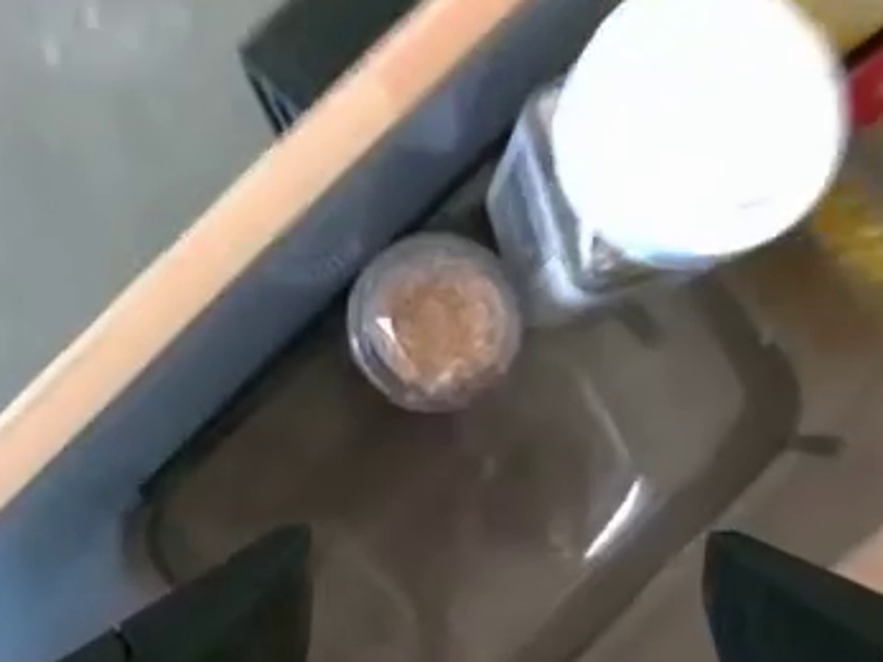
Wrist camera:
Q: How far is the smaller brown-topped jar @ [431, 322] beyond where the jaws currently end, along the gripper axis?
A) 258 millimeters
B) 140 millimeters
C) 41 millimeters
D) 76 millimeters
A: D) 76 millimeters
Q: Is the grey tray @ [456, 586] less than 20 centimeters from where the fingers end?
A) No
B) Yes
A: B) Yes
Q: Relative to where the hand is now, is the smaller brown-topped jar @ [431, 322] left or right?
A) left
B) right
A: A) left
